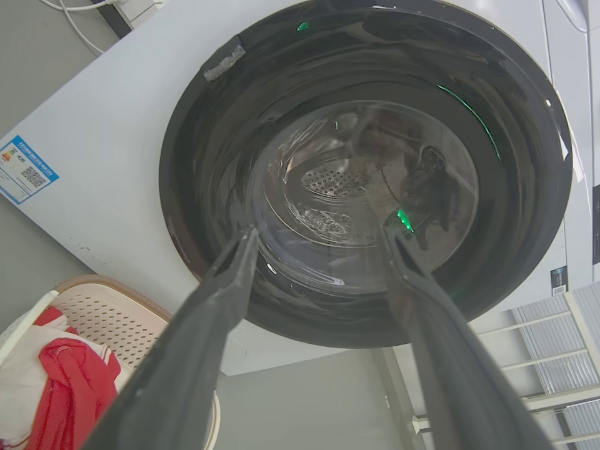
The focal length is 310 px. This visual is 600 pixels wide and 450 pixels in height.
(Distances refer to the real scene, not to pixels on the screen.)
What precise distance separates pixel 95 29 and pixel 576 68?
41.23 inches

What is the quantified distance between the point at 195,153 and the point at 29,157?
25.5cm

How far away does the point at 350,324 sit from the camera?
505 mm

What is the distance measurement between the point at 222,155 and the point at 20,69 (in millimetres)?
560

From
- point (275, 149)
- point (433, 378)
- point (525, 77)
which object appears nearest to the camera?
point (433, 378)

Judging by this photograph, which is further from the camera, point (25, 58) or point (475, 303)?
point (25, 58)

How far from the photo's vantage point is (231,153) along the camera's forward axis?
0.362m

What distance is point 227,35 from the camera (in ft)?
0.973

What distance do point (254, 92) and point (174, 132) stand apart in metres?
0.101

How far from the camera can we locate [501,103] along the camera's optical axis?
28.4 centimetres

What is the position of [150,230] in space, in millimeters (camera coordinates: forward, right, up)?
(474, -223, -8)

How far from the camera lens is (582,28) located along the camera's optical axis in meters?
0.264

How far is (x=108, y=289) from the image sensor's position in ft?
1.462

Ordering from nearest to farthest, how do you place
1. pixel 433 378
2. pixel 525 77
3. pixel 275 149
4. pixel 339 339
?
pixel 433 378
pixel 525 77
pixel 275 149
pixel 339 339

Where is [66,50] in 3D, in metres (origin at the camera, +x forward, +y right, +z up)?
(0.711, -0.539, 0.402)

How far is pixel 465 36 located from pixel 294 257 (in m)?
0.359

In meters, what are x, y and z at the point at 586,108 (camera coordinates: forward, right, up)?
(0.308, 0.323, 0.132)

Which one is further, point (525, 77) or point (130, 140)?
point (130, 140)

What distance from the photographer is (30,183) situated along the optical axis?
453mm

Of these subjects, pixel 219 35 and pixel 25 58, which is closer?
pixel 219 35

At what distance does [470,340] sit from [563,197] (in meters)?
0.383

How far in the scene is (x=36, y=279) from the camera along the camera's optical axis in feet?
1.634

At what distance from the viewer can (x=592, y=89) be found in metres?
0.296
